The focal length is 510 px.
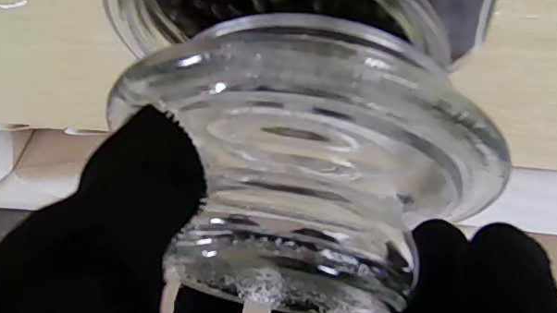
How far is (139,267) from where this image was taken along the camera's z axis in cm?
6.8

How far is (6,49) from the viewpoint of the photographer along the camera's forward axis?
517 mm

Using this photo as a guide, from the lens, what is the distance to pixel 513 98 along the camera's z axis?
0.377 meters

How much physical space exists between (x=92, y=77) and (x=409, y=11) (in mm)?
467

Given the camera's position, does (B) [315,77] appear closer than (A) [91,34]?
Yes

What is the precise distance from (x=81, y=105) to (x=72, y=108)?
0.81 inches

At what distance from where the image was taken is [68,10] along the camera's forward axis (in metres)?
0.421

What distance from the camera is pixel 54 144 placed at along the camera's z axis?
703 mm

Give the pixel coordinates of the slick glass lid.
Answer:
[304,171]

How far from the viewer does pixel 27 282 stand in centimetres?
6.0

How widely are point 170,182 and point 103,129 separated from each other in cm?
61.2

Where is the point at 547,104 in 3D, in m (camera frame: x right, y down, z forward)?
(0.194, -0.037, 0.373)

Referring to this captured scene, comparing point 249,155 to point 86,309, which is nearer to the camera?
point 86,309

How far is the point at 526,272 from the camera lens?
3.54 inches

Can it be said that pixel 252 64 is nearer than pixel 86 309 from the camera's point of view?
No

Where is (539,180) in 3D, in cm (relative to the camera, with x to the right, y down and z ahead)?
(22.2, 2.1, 43.2)

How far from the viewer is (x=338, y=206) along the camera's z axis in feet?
0.320
